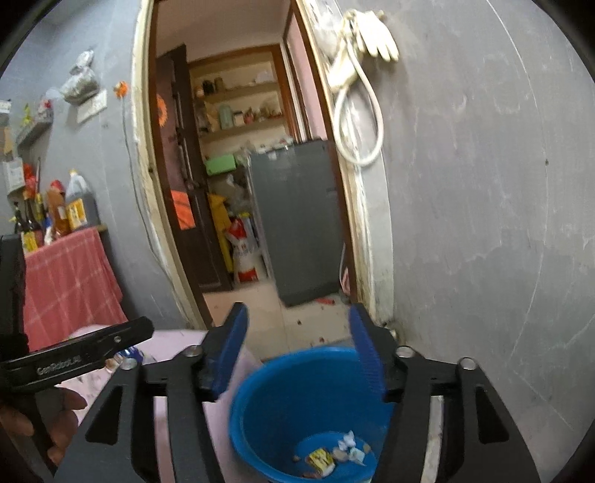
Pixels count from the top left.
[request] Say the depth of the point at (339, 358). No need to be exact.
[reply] 37 cm
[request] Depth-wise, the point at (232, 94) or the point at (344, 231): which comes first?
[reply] the point at (344, 231)
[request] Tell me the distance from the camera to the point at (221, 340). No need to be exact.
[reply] 9 cm
